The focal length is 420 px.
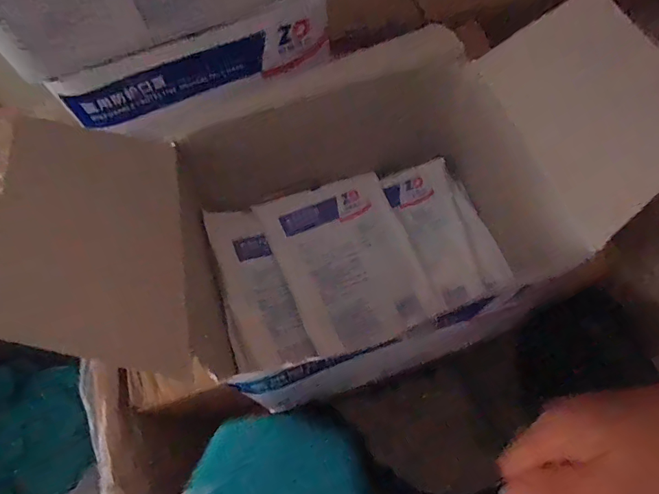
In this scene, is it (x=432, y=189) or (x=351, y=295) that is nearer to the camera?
(x=351, y=295)

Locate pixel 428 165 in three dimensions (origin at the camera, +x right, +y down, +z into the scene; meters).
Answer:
(0.105, -0.085, 0.445)

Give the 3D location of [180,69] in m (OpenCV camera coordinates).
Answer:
(-0.138, -0.163, 0.405)

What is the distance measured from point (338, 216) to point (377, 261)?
2.38 inches

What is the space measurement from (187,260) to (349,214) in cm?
15.9

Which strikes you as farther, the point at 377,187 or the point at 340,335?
the point at 377,187

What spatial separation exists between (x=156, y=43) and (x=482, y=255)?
353mm

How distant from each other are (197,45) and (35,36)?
0.392 ft

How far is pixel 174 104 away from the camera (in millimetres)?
425

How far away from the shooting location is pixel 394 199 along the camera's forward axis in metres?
0.444

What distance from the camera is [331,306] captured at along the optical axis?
39.2 centimetres

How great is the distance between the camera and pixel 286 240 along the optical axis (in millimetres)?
410

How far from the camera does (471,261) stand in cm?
41.6

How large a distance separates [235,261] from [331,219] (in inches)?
4.05

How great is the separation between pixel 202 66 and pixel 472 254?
317mm

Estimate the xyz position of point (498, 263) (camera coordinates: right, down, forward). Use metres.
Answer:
(0.168, 0.016, 0.410)

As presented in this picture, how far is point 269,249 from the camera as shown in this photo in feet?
1.329

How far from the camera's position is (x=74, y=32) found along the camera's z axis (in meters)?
0.346

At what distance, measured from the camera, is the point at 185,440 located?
0.413 meters

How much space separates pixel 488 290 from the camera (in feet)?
1.332

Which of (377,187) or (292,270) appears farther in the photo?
(377,187)
